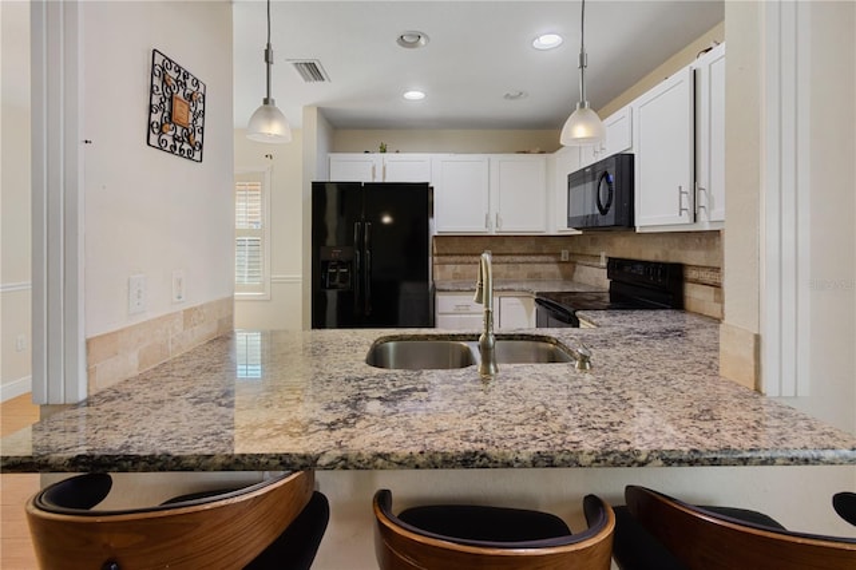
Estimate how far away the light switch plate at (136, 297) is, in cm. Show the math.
Opposite edges: (137, 274), (136, 314)
True size ≈ 11.4 cm
Apparent size = sqrt((137 - 136)^2 + (314 - 274)^2) = 40 px
Focal length ≈ 460 px
Depth = focal length * true size / apparent size = 460 * 11.4 / 40 = 131.1 cm
